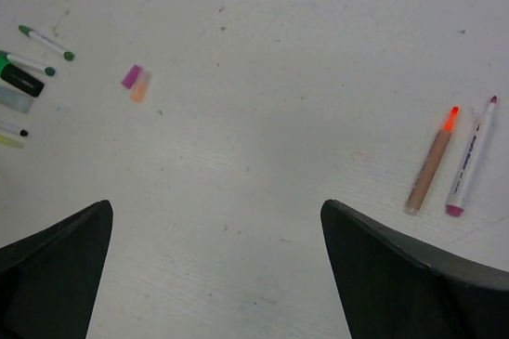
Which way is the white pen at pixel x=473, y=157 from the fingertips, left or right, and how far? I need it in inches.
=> Just about 8.6 in to the right.
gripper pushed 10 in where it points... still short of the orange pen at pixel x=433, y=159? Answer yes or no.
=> no
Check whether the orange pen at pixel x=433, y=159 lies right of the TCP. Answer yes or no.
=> yes
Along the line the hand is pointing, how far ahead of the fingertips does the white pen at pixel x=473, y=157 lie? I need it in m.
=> About 0.110 m.
